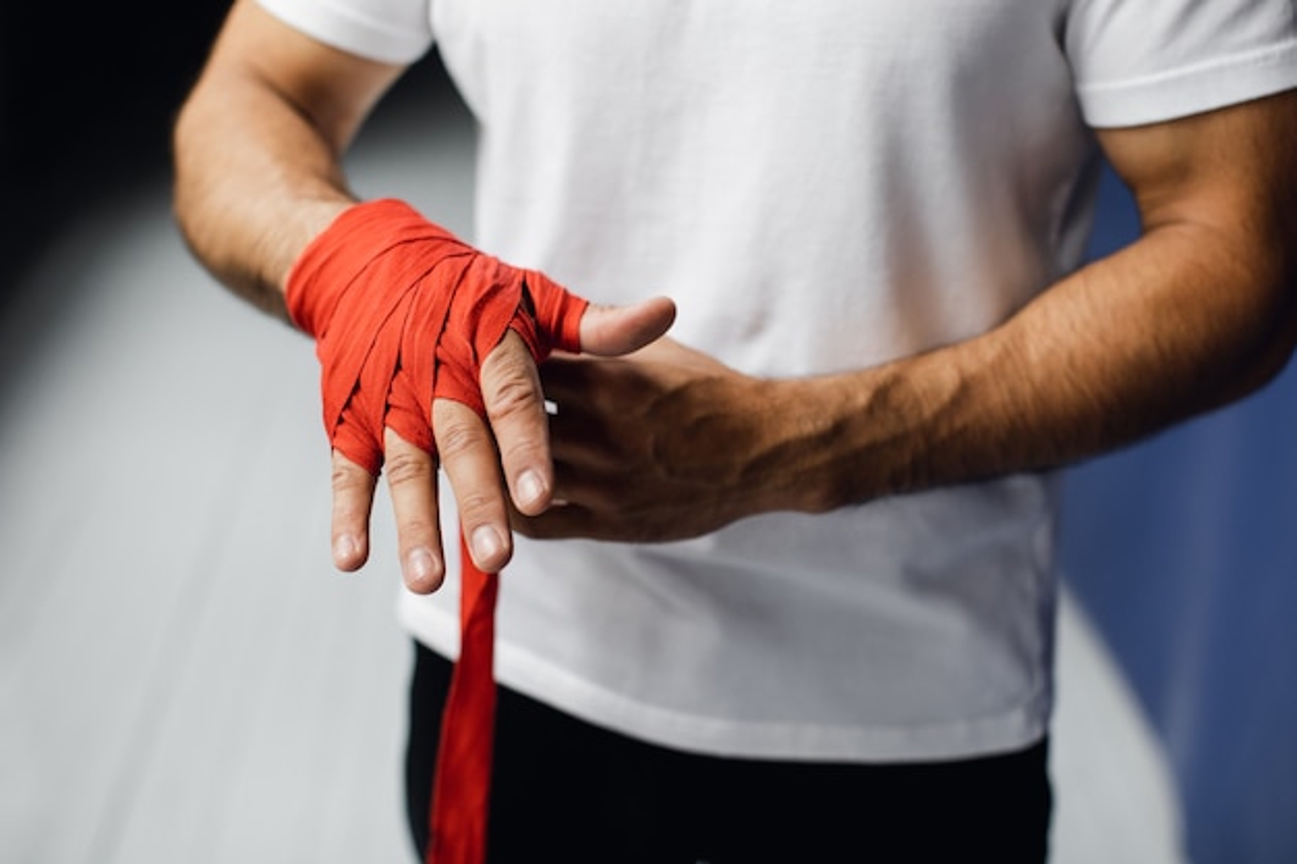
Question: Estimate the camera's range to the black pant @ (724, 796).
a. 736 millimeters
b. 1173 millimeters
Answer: b

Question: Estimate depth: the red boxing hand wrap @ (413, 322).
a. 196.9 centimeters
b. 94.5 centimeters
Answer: b

